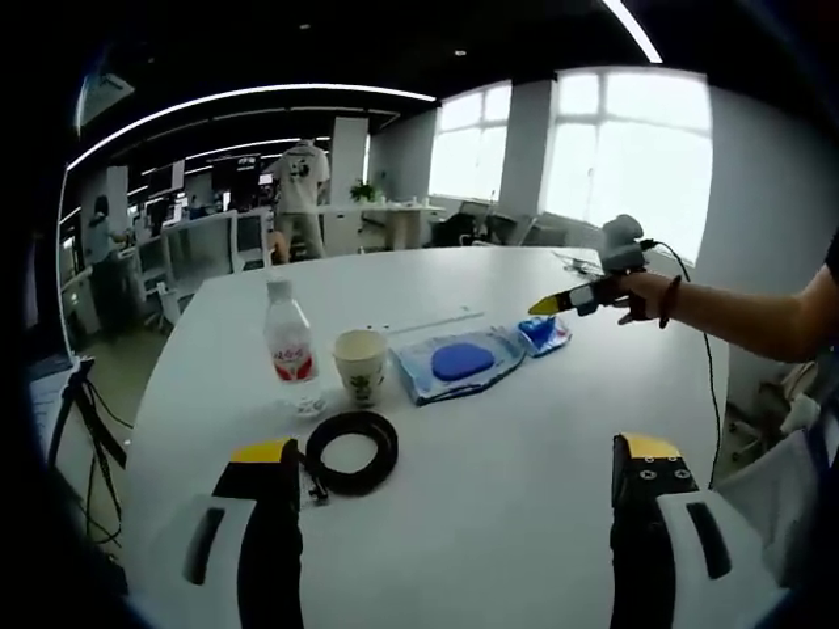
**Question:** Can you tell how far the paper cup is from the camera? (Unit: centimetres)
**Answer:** 30.3

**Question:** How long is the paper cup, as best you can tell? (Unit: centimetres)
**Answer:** 9.7

